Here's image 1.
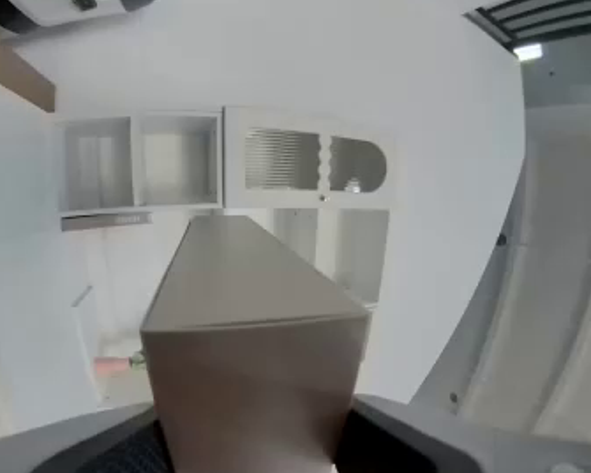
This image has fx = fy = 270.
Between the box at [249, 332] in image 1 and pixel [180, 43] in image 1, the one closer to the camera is the box at [249, 332] in image 1.
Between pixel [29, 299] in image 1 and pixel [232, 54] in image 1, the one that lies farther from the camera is pixel [232, 54] in image 1.
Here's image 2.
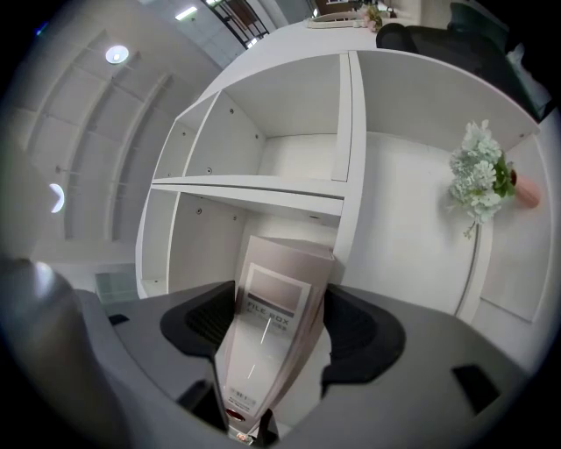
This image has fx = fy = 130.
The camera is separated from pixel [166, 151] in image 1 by 0.925 m.
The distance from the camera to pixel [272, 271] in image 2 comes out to 0.078 m.
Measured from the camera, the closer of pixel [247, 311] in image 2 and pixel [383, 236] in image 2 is pixel [247, 311] in image 2.
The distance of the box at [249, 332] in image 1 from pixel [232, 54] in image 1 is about 1.196 m.
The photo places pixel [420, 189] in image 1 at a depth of 1.462 m.
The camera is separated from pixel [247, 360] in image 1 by 0.060 m.
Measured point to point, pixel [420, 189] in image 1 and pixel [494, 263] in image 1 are 3.417 m apart.
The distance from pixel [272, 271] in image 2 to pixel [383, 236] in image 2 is 0.346 m.
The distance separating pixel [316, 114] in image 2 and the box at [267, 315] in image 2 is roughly 0.439 m.
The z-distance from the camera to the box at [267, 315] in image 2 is 0.074 m.
